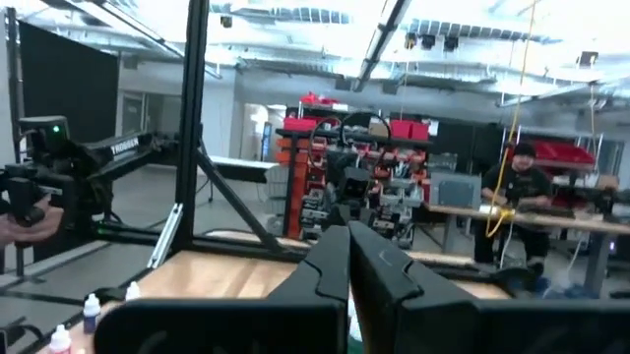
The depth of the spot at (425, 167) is 2.32 m.
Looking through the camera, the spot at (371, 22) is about 3.59 m away.
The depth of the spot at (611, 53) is 3.68 m.
